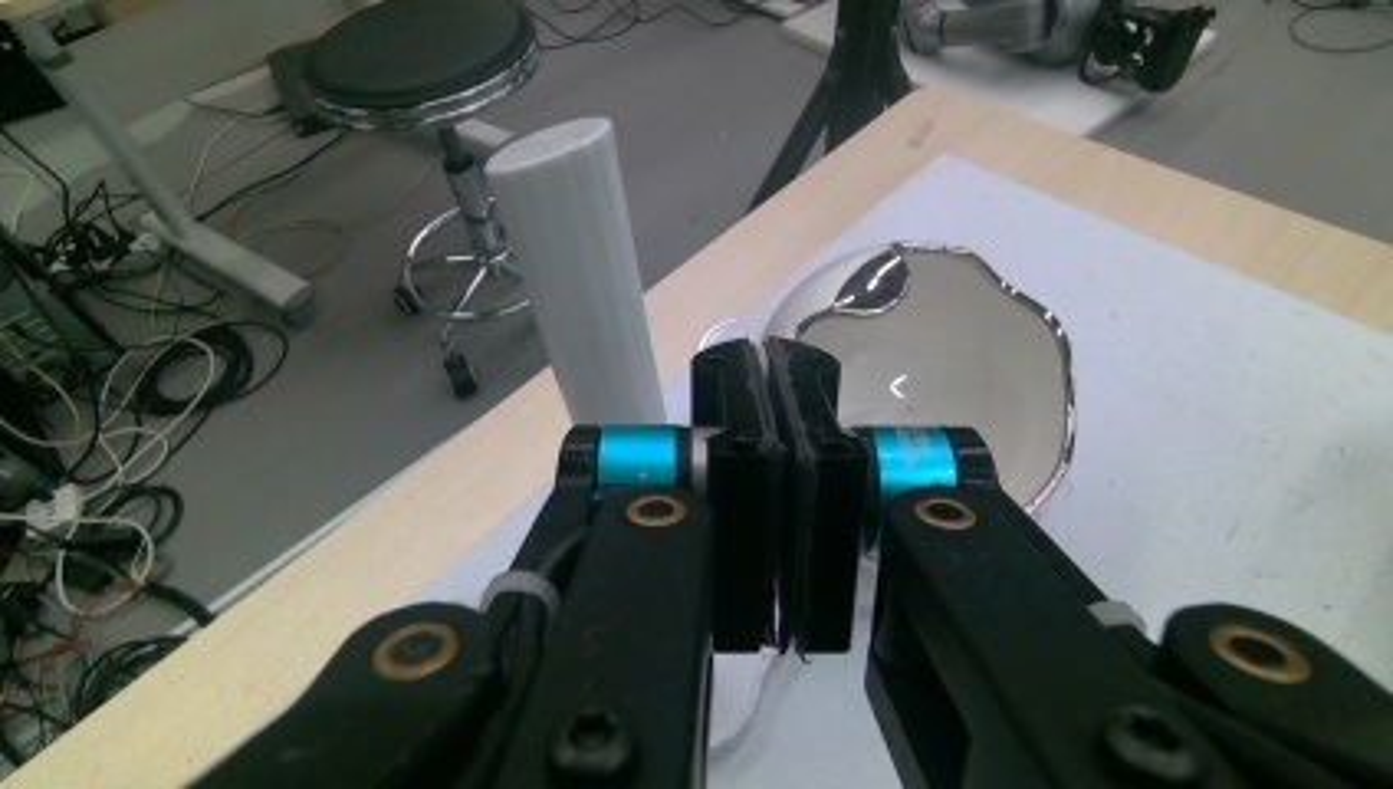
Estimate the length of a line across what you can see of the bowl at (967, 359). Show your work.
Real size ≈ 12.6 cm
Edge pixels: (795, 286), (1072, 414)
Apparent size = sqrt((1072 - 795)^2 + (414 - 286)^2) = 305 px
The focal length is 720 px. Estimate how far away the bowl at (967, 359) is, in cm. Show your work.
Depth = focal length * real size / apparent size = 720 * 12.6 / 305 = 29.7 cm
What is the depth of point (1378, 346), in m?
0.395
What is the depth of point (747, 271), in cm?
48.9
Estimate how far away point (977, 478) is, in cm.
8.6
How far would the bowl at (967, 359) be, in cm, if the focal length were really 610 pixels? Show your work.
Depth = focal length * real size / apparent size = 610 * 12.6 / 305 = 25.2 cm
